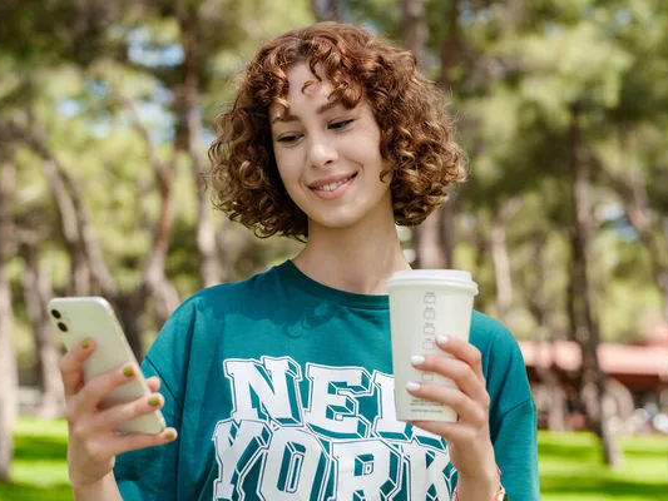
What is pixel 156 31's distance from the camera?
56.2 ft

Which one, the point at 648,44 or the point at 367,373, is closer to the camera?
the point at 367,373

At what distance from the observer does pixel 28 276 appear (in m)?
31.8

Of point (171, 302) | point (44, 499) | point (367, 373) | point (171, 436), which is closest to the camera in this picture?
point (171, 436)

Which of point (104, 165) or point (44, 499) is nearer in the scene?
point (44, 499)

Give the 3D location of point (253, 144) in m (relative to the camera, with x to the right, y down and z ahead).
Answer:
(-0.18, -0.23, 2.28)

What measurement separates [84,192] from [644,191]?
13.4 meters

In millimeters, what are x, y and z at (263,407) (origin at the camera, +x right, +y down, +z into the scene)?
(-129, 289, 1917)

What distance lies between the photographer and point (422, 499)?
189cm

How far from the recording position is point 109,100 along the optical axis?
61.5 feet

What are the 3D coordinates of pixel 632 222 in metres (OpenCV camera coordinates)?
(5.78, -0.55, 20.17)

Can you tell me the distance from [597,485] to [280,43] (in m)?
14.3

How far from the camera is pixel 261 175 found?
7.45 ft

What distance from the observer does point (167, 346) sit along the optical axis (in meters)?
1.98

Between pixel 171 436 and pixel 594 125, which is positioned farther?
pixel 594 125

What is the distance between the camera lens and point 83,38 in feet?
53.5

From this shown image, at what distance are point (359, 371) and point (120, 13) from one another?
15260 millimetres

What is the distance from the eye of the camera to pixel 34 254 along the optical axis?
101 feet

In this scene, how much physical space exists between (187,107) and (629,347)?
3086cm

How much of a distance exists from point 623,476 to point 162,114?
10336 mm

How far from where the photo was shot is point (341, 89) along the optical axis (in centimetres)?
204

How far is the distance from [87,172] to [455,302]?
24559 mm

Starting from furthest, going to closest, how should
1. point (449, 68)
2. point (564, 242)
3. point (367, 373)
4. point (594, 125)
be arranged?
point (564, 242) → point (594, 125) → point (449, 68) → point (367, 373)
